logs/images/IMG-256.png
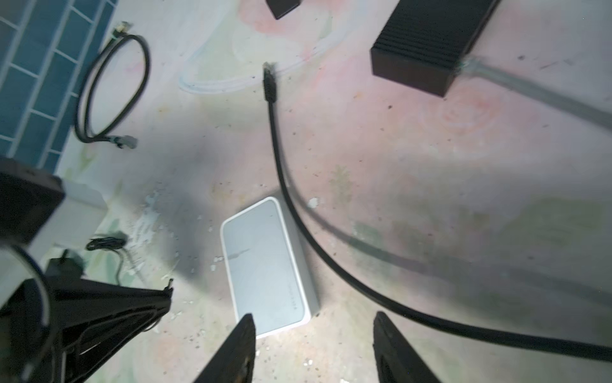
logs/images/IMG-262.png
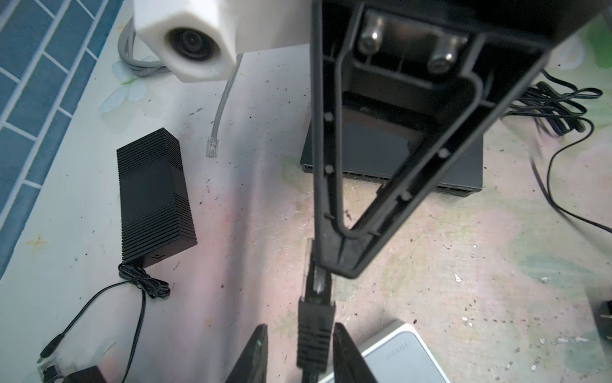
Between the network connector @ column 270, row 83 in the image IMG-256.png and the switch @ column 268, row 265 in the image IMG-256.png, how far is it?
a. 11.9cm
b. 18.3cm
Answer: b.
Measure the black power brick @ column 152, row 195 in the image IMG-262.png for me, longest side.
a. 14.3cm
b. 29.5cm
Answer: a.
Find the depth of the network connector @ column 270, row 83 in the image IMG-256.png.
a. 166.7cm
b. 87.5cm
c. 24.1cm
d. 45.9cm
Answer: c.
